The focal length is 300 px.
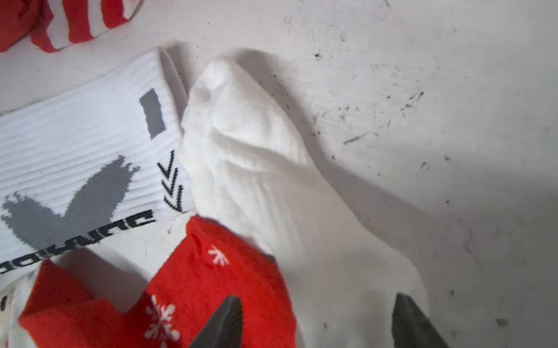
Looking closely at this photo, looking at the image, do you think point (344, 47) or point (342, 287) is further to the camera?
point (344, 47)

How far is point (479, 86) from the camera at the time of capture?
0.11 metres

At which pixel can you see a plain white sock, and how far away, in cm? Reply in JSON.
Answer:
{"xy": [256, 154], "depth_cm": 13.3}

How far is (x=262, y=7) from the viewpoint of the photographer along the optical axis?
15.3cm

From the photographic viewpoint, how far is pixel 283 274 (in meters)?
0.11

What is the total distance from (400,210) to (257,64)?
0.10 m

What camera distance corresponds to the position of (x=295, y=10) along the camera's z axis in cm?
14.5

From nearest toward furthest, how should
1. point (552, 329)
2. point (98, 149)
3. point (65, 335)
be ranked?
point (552, 329), point (65, 335), point (98, 149)

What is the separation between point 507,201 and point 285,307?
0.320 ft

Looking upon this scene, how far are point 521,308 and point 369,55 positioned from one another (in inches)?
4.42

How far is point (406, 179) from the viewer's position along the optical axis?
0.12m

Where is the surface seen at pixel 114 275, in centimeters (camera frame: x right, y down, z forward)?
(-9.1, 5.2, 18.9)

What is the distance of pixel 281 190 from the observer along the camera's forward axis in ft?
0.40

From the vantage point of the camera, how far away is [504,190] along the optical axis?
0.11 meters

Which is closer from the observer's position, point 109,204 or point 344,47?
point 344,47

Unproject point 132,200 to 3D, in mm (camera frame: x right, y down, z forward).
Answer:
(-74, 12, 168)

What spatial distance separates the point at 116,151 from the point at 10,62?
0.458 ft

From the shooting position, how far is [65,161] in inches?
7.02
